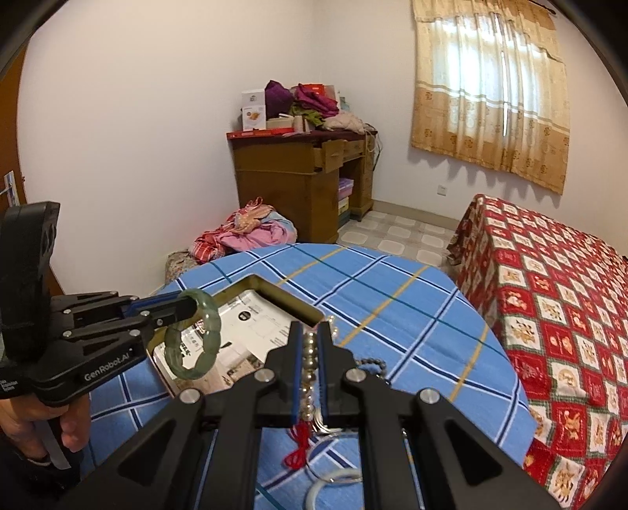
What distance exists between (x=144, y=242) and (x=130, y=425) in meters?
1.107

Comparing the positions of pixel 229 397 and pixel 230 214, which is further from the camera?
pixel 230 214

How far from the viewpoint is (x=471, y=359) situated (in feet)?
0.779

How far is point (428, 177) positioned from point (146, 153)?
2.095m

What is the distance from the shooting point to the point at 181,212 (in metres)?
1.178

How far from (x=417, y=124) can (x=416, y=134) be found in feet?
0.307

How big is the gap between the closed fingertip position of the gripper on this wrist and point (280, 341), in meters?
0.190

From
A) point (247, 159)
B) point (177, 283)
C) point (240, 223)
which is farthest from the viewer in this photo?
point (247, 159)

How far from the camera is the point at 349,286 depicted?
38.8 cm

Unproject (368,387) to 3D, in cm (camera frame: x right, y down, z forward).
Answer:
(1.9, 3.6, 6.5)

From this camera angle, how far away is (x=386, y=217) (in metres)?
2.132

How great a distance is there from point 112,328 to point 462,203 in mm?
2322

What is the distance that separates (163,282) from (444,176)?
2260 mm

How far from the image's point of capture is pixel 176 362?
0.160 meters

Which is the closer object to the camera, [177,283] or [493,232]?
[177,283]

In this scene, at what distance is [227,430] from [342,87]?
7.928ft

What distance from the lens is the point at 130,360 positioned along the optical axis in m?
0.106

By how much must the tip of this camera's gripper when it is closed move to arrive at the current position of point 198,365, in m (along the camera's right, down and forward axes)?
(-0.079, 0.034, 0.022)

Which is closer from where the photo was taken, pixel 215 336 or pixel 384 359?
pixel 215 336

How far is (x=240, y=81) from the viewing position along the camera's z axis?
1.139 metres

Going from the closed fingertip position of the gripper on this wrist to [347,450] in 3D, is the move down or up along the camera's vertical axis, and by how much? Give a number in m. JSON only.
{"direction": "down", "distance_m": 0.143}

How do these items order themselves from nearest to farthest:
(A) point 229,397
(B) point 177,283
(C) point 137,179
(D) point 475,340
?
(A) point 229,397
(D) point 475,340
(B) point 177,283
(C) point 137,179

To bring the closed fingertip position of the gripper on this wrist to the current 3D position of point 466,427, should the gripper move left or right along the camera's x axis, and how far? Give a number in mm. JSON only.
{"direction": "right", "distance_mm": 42}

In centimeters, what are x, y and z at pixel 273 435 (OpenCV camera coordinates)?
(-3.4, 17.0, 20.0)

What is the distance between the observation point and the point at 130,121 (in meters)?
0.729

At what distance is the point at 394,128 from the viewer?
68.90 inches

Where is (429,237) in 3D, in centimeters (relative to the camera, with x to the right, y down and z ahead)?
(101.9, -25.2, 181.1)
